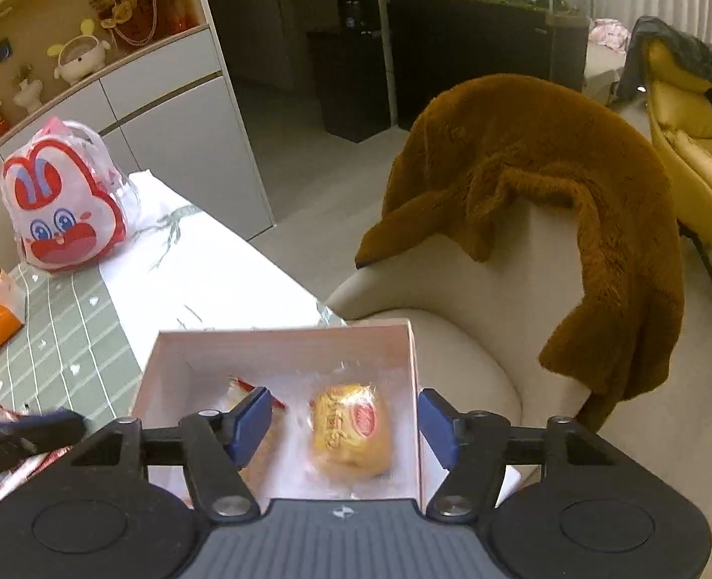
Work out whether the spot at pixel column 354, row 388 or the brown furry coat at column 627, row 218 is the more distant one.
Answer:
the brown furry coat at column 627, row 218
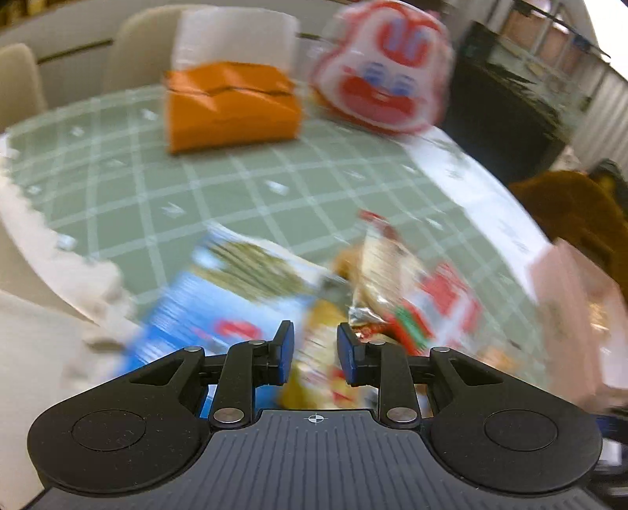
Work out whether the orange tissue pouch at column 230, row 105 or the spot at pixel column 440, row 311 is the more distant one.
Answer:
the orange tissue pouch at column 230, row 105
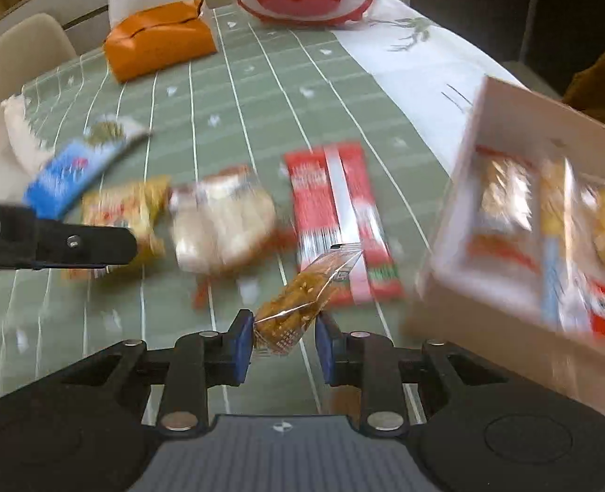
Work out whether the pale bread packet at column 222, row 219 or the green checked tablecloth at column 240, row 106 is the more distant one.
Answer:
the green checked tablecloth
